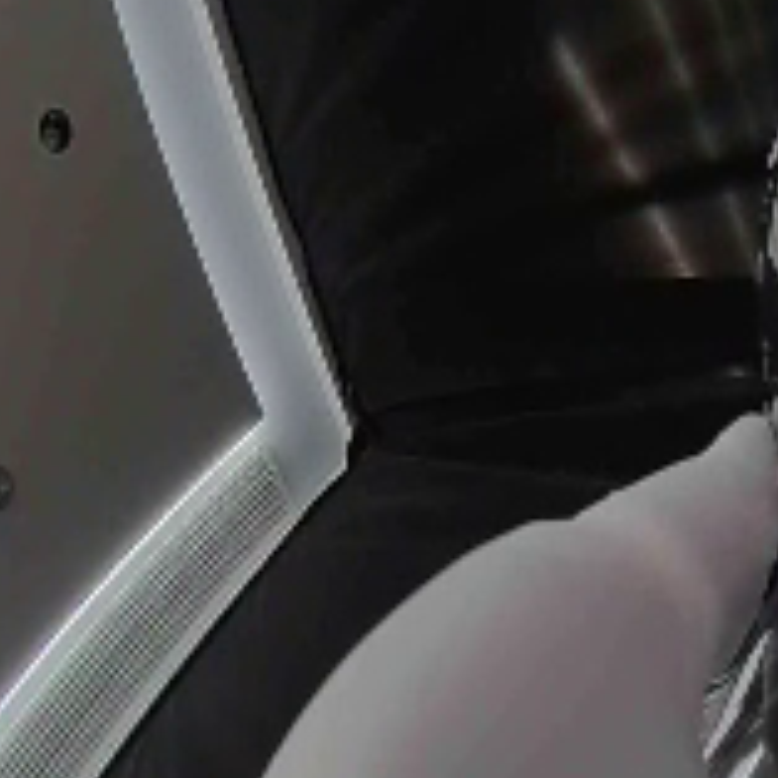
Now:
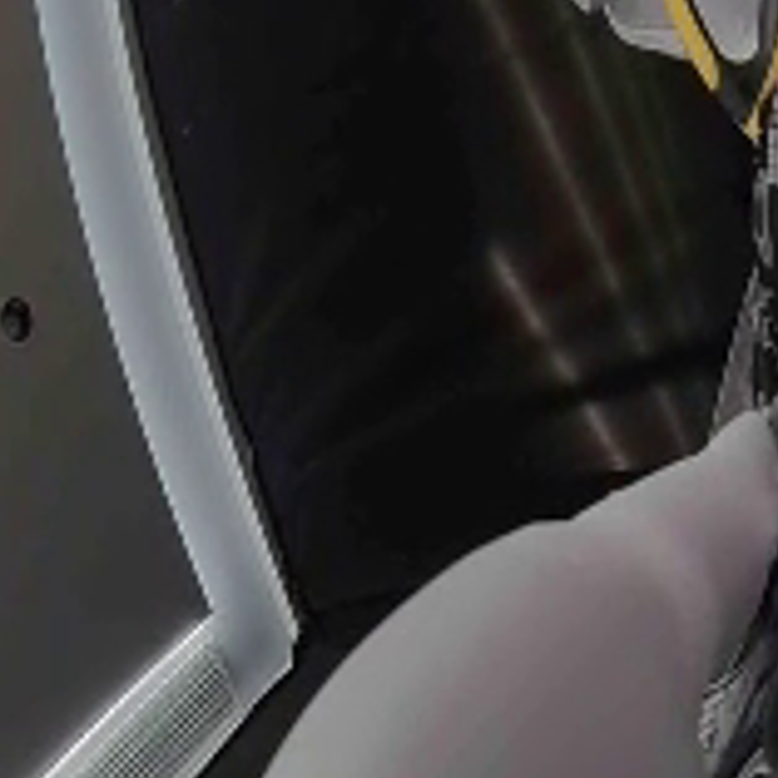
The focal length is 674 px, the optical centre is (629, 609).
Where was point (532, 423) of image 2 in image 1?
[595, 223]
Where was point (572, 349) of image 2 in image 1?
[638, 148]
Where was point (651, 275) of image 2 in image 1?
[727, 71]
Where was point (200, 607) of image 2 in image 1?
[252, 409]
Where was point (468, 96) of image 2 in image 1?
out of view
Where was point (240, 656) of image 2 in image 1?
[293, 458]
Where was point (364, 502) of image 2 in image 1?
[419, 301]
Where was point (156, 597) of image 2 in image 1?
[207, 401]
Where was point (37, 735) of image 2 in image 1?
[88, 548]
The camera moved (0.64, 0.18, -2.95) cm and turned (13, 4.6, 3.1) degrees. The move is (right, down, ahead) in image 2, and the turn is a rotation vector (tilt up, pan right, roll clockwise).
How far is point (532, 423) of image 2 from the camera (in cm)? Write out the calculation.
Match in image 1: (595, 223)
Lens distortion: too large to triangulate
Estimated depth ~ 145.0 cm
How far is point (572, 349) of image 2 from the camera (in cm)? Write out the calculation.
Match in image 1: (638, 148)
Lens distortion: too large to triangulate
Estimated depth ~ 137.0 cm
